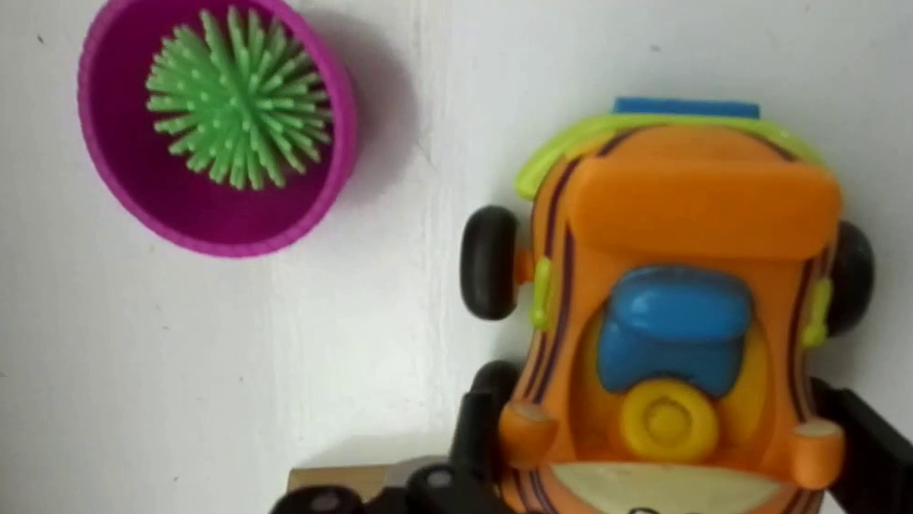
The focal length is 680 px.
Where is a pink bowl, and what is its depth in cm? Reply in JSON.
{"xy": [232, 245], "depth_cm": 15.5}
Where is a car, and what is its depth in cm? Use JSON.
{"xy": [704, 209], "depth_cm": 12.1}
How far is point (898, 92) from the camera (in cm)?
16.6
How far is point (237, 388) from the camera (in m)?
0.206
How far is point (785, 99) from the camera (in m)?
0.168
